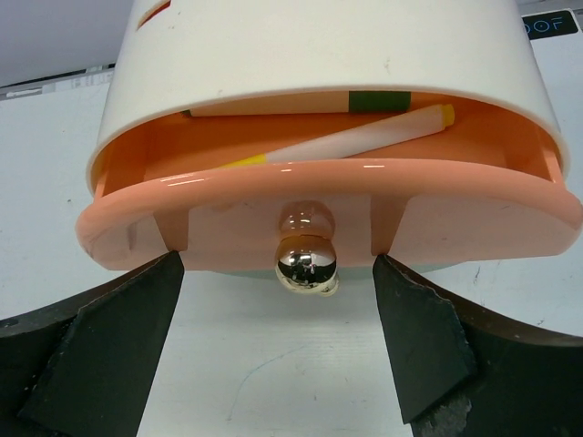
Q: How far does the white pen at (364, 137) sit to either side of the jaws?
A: right 0.039 metres
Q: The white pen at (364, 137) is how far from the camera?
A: 0.159 metres
